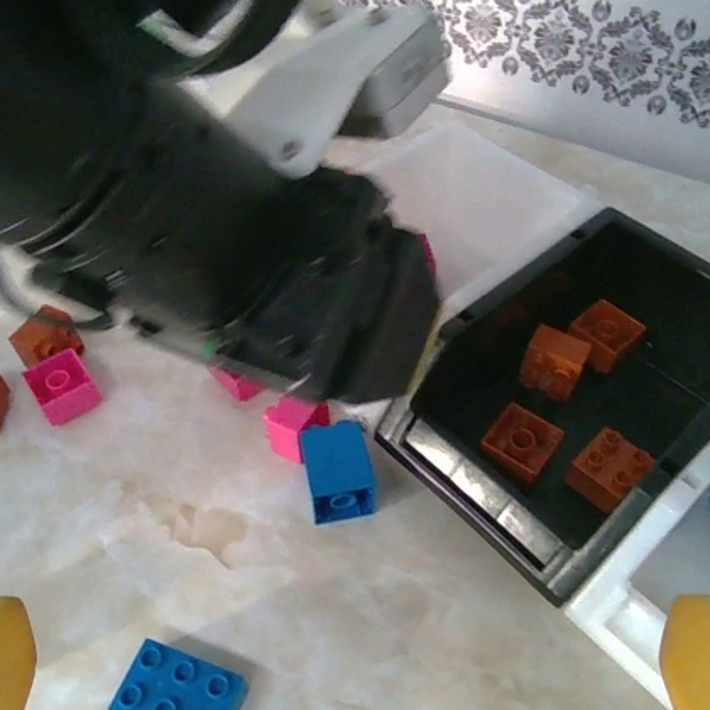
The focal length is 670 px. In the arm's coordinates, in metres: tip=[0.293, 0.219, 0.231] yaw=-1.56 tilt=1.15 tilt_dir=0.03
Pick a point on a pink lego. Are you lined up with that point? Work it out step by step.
Pink lego: at (65, 389)
Where the gripper would land if lowered straight down: below the image
Error right in the image ≈ -0.165 m
Error up in the image ≈ 0.204 m
Image right, in the arm's axes = (cos(yaw), sin(yaw)) = (cos(-1.56), sin(-1.56)) = (0.011, -1.000)
Image up, in the arm's axes = (-sin(yaw), cos(yaw)) = (1.000, 0.011)
Move = error right × image right + error up × image up = -0.165 × (0.011, -1.000) + 0.204 × (1.000, 0.011) = (0.202, 0.167) m
New position = tip + move = (0.293, 0.219) + (0.202, 0.167) = (0.495, 0.386) m
Distance to move = √(0.202² + 0.167²) = 0.262 m
Lined up (within 0.02 m)? 0.262 ≥ 0.02, so no
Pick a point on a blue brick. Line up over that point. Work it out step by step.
Blue brick: at (173, 693)
Where the gripper would land if lowered straight down: below the image
Error right in the image ≈ -0.078 m
Error up in the image ≈ 0.043 m
Image right, in the arm's axes = (cos(yaw), sin(yaw)) = (cos(-1.56), sin(-1.56)) = (0.011, -1.000)
Image up, in the arm's axes = (-sin(yaw), cos(yaw)) = (1.000, 0.011)
Move = error right × image right + error up × image up = -0.078 × (0.011, -1.000) + 0.043 × (1.000, 0.011) = (0.042, 0.078) m
New position = tip + move = (0.293, 0.219) + (0.042, 0.078) = (0.335, 0.297) m
Distance to move = √(0.042² + 0.078²) = 0.089 m
Already lined up (within 0.02 m)? 0.089 ≥ 0.02, so no
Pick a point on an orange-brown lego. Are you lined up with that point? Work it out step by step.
Orange-brown lego: at (609, 465)
Where the gripper would land if lowered straight down: below the image
Error right in the image ≈ 0.128 m
Error up in the image ≈ 0.149 m
Image right, in the arm's axes = (cos(yaw), sin(yaw)) = (cos(-1.56), sin(-1.56)) = (0.011, -1.000)
Image up, in the arm's axes = (-sin(yaw), cos(yaw)) = (1.000, 0.011)
Move = error right × image right + error up × image up = 0.128 × (0.011, -1.000) + 0.149 × (1.000, 0.011) = (0.150, -0.126) m
New position = tip + move = (0.293, 0.219) + (0.150, -0.126) = (0.443, 0.093) m
Distance to move = √(0.150² + (-0.126)²) = 0.196 m
Lined up (within 0.02 m)? 0.196 ≥ 0.02, so no
